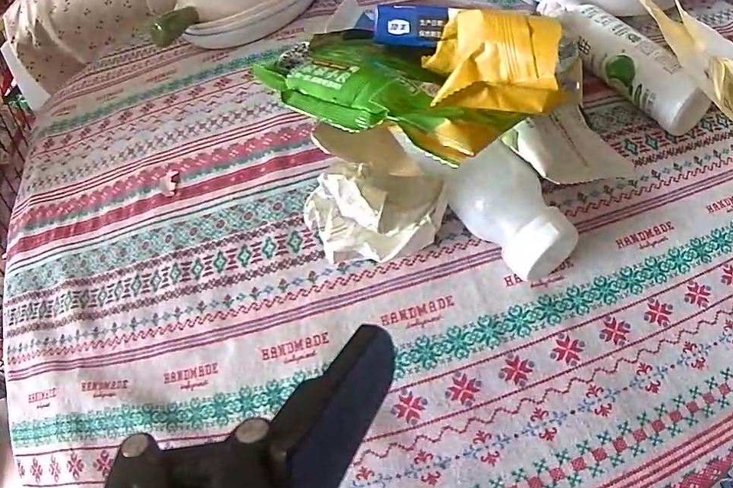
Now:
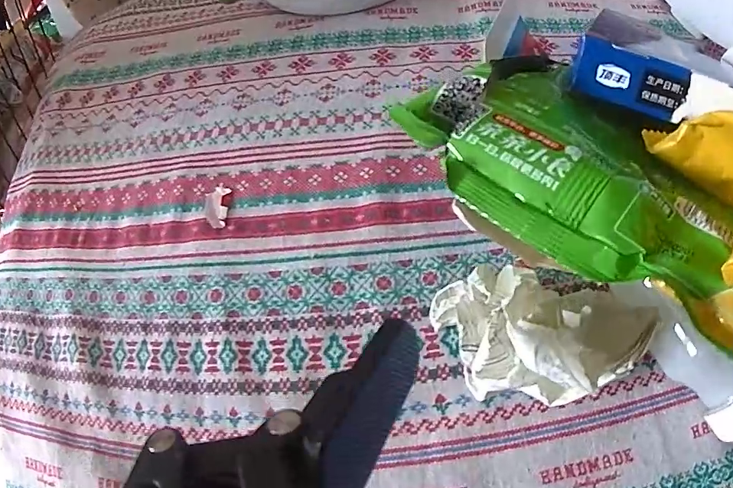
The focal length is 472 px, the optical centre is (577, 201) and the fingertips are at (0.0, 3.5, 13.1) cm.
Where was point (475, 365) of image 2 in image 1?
[326, 236]
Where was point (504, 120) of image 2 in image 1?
[318, 62]
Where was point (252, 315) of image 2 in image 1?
[191, 245]
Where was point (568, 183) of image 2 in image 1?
[347, 84]
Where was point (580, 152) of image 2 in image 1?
[358, 68]
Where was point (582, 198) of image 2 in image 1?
[354, 89]
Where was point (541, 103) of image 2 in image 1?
[344, 51]
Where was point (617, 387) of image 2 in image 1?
[441, 251]
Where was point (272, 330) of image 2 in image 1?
[204, 251]
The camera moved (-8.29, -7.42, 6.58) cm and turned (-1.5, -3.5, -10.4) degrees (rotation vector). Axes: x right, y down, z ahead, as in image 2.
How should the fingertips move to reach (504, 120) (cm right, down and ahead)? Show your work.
Same point in image 1: (318, 62)
Lens distortion: too large to triangulate
Estimated depth ≈ 15.2 cm
Right of the camera = (x - centre x) · depth / focal length = (504 - 577) · 15.2 / 472 = -2.4 cm
Down from the camera = (y - centre y) · depth / focal length = (120 - 201) · 15.2 / 472 = -2.6 cm
Offset = (right, down, depth) - fingertips = (-2.4, -2.6, 15.2) - (0.0, 3.5, 13.1) = (-2.4, -6.1, 2.1) cm
Between the fingers? no
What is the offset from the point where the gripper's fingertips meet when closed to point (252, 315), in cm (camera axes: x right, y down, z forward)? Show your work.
Same point in image 1: (191, 245)
Lens distortion: too large to triangulate
Estimated depth ≈ 17.3 cm
Right of the camera ≈ -14.8 cm
Down from the camera ≈ 5.2 cm
Offset = (right, down, depth) - fingertips = (-14.8, 5.2, 17.3) - (0.0, 3.5, 13.1) = (-14.8, 1.7, 4.2) cm
Between the fingers? no
